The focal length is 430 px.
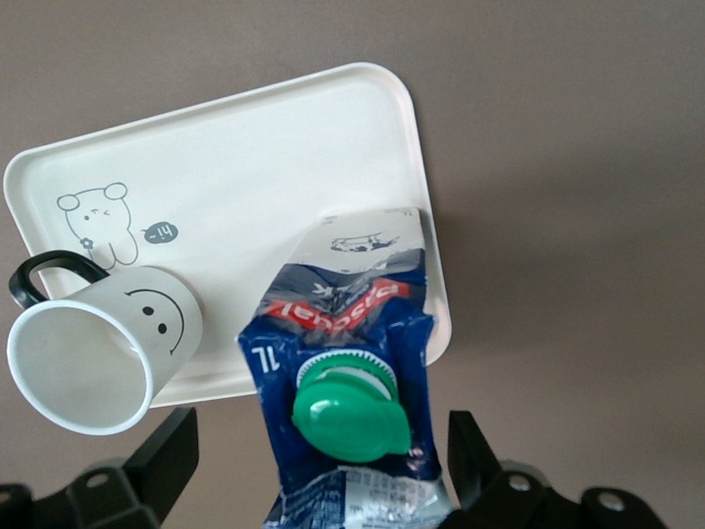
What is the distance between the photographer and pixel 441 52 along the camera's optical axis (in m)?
0.272

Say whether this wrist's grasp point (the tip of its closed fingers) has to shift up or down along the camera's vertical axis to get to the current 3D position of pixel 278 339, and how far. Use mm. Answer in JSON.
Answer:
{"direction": "up", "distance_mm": 37}

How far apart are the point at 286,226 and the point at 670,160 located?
0.861 ft

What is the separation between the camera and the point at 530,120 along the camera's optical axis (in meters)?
0.279

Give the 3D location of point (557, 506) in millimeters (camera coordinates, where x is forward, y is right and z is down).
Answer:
(102, 49, 58)

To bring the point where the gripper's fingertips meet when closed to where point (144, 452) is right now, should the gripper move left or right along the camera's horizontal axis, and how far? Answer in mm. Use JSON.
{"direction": "left", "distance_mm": 49}

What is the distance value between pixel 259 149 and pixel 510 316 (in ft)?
0.722

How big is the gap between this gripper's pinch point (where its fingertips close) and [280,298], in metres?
0.051

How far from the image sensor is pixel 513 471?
0.109 metres

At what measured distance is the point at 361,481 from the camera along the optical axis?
0.132 m

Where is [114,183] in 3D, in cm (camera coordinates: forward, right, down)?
(31.7, -18.1, -6.2)

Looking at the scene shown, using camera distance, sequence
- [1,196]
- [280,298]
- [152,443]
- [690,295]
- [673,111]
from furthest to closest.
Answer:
[1,196] > [690,295] > [673,111] > [280,298] > [152,443]

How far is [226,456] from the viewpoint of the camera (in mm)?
380

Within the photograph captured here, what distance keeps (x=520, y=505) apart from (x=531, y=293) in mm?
236

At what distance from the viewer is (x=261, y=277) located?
0.328 metres

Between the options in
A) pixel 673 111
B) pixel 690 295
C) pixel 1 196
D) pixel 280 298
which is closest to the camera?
pixel 280 298

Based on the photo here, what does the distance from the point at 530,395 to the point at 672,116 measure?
0.218m

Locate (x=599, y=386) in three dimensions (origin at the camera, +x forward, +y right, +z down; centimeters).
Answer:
(32.7, 18.9, 9.3)

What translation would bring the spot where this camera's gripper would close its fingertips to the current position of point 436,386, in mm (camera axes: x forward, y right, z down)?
(177, 76, 36)

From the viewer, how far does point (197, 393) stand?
1.188ft

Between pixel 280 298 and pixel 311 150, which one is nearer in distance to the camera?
pixel 280 298

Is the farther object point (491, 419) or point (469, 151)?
point (491, 419)

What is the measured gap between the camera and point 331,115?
0.940 feet

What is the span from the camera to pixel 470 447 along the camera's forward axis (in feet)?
0.397

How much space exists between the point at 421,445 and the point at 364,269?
87mm
